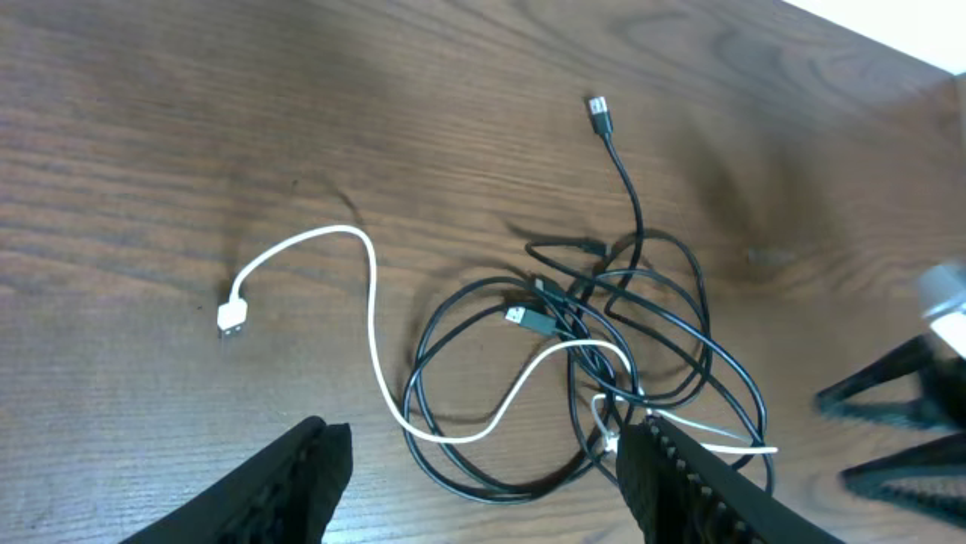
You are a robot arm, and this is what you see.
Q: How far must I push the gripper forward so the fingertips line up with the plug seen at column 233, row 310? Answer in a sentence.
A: The fingertips would draw even with the plug seen at column 233, row 310 after a forward move of 6.5 in.
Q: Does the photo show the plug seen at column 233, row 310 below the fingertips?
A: No.
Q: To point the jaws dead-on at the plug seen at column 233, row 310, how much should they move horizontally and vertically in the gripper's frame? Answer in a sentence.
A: Aligning the claw with the plug seen at column 233, row 310 in the tool frame takes 5.6 in left and 2.6 in down.
